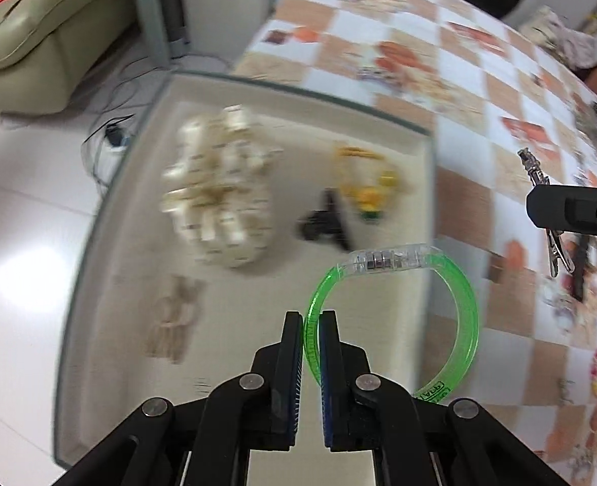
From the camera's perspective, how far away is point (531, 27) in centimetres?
58.7

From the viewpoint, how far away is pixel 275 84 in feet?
0.68

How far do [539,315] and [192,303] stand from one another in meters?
0.29

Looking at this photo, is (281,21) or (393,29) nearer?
(281,21)

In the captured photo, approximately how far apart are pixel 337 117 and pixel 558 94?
1.413 feet

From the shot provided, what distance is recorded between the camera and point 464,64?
0.30 m

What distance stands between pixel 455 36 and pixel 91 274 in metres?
0.48

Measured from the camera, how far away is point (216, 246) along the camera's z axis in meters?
0.19

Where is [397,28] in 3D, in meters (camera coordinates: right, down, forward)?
(0.119, -0.263, 0.304)

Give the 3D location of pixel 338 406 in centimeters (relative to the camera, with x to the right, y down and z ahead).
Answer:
(1.0, 4.1, 7.0)

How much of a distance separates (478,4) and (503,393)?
45.61 inches

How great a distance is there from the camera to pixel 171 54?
0.88 m

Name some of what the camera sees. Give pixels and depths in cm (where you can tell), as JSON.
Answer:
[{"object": "small black clip", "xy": [325, 221], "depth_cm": 20.0}, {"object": "cream scrunchie", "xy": [222, 192], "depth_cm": 18.2}, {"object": "yellow hair tie", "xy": [367, 177]}, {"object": "green sofa", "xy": [35, 21]}, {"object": "cream tray", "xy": [130, 177], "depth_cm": 19.1}, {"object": "orange-and-white checked cloth", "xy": [486, 70], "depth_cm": 30.9}]

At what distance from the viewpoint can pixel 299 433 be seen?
0.562ft

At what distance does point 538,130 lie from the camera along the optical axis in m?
0.29

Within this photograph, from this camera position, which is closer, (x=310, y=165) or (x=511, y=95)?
(x=310, y=165)

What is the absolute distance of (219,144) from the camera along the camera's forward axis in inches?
6.87

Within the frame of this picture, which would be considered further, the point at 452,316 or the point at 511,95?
the point at 511,95
